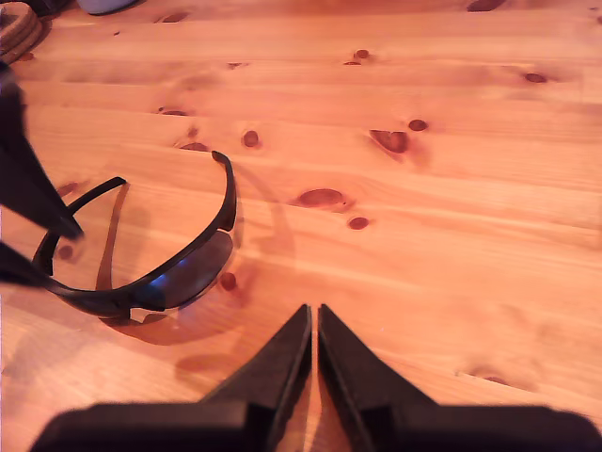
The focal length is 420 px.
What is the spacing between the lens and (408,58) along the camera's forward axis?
41.6 centimetres

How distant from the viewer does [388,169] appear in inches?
13.09

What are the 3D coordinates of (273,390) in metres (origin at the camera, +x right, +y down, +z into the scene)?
(-0.007, 0.031, 0.082)

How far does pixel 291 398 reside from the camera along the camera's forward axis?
0.09 meters

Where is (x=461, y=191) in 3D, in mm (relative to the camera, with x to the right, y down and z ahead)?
(109, -26, 303)

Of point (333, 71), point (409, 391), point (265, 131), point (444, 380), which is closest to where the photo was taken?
point (409, 391)

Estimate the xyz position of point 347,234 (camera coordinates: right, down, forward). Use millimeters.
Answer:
(29, 4, 303)

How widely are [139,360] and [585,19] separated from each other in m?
0.47

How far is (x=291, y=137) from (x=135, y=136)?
0.17 m

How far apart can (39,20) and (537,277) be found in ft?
2.79

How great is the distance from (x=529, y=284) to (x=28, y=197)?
0.939 ft

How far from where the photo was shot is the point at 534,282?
250 millimetres

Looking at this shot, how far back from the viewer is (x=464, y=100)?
0.36 m

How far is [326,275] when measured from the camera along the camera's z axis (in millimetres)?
285

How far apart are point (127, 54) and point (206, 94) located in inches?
7.42

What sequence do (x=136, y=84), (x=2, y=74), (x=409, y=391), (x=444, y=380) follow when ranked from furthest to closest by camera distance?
(x=136, y=84) → (x=2, y=74) → (x=444, y=380) → (x=409, y=391)

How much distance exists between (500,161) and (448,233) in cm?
7.5

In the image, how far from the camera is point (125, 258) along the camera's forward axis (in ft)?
1.11

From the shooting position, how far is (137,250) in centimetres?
34.0

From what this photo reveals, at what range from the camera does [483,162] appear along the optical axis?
31.5 centimetres

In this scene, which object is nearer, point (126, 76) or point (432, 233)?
point (432, 233)

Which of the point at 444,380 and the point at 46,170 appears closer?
the point at 444,380
